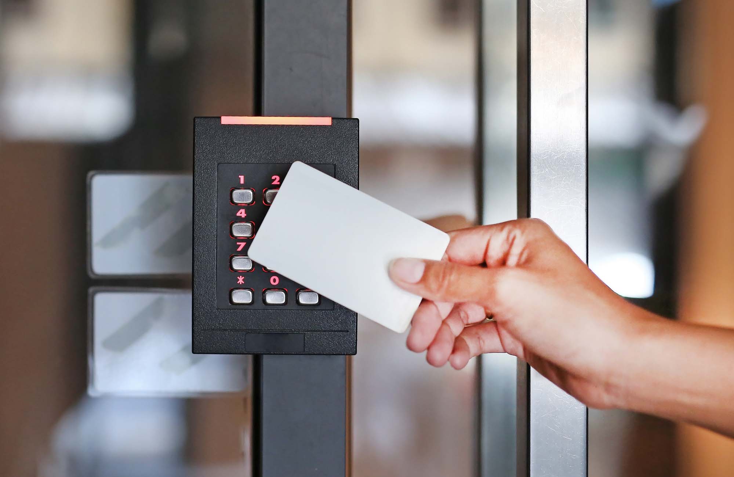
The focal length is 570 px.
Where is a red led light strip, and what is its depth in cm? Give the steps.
Pixel: (278, 120)
Edges: (221, 119), (330, 121)
Size in the image = sqrt((330 - 221)^2 + (121 - 119)^2) = 109 px
True size ≈ 5.5 cm
Depth = focal length * true size / size in the image = 570 * 5.5 / 109 = 28.8 cm
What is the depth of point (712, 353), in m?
0.31
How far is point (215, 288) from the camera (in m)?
0.29
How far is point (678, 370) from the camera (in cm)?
30.9
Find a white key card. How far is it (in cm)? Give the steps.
Pixel: (343, 245)
Edges: (270, 207), (420, 298)
Size in the image = sqrt((420 - 270)^2 + (298 - 207)^2) = 175 px
True size ≈ 8.5 cm
Depth = focal length * true size / size in the image = 570 * 8.5 / 175 = 27.7 cm
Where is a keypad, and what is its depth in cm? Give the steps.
Pixel: (238, 236)
Edges: (241, 164), (265, 318)
Size in the image = sqrt((265 - 241)^2 + (318 - 164)^2) = 156 px
True size ≈ 7.9 cm
Depth = focal length * true size / size in the image = 570 * 7.9 / 156 = 28.9 cm
